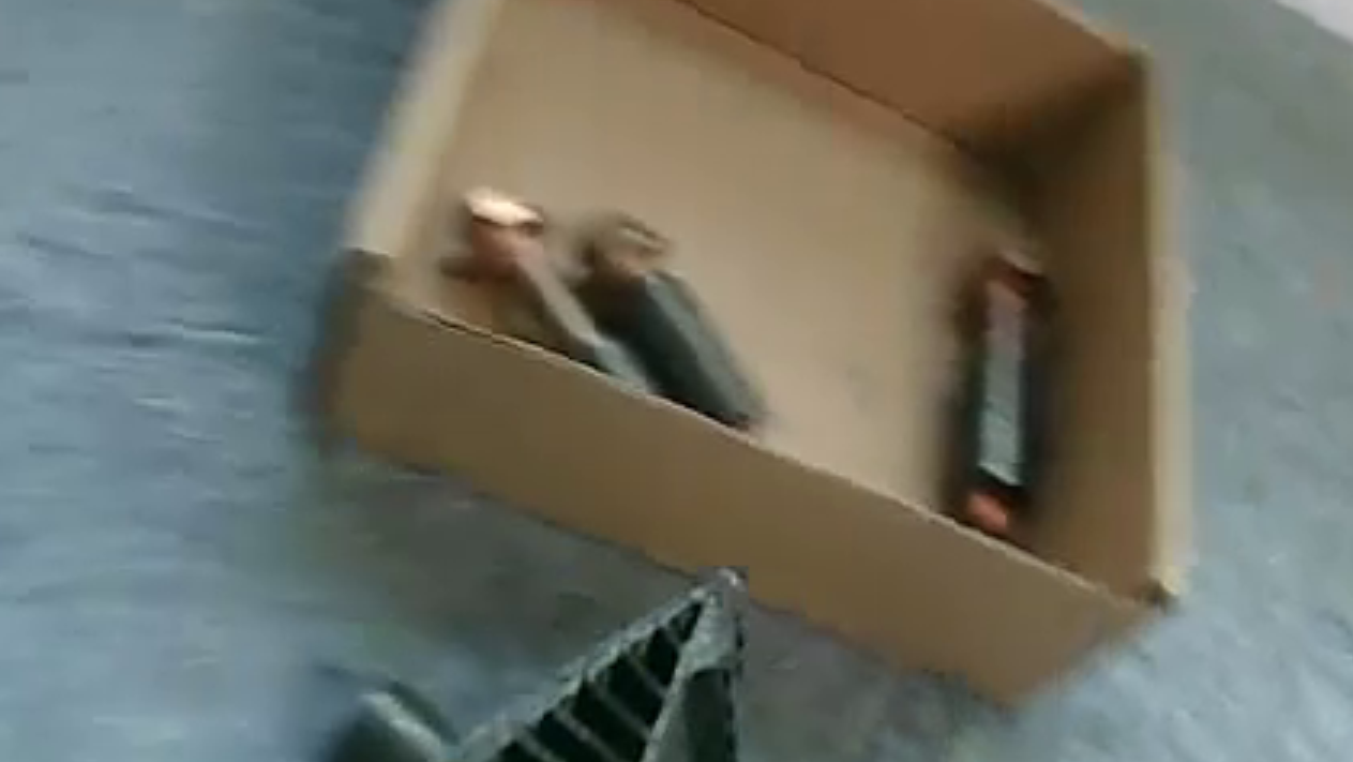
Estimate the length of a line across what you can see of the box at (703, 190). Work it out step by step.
Real size ≈ 15.5 cm
Opposite edges: (411, 73), (1183, 383)
Size in the image = √((1183 − 411)² + (383 − 73)²) = 832 px
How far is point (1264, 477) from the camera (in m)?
0.363
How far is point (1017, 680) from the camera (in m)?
0.282
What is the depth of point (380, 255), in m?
0.216
